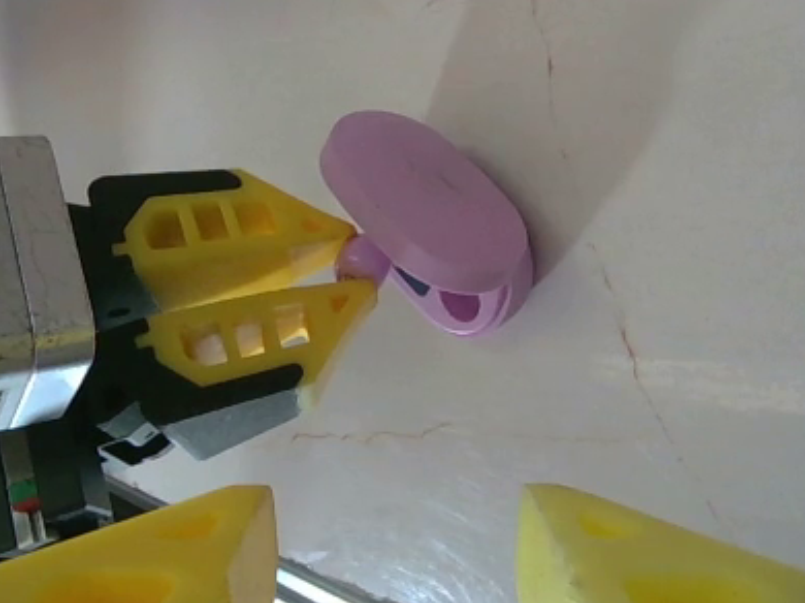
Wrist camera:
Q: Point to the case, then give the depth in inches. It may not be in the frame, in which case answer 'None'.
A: (442, 236), 7.4 in
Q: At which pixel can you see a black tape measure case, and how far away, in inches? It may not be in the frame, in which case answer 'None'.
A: None
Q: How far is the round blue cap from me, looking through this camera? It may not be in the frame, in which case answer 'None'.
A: None
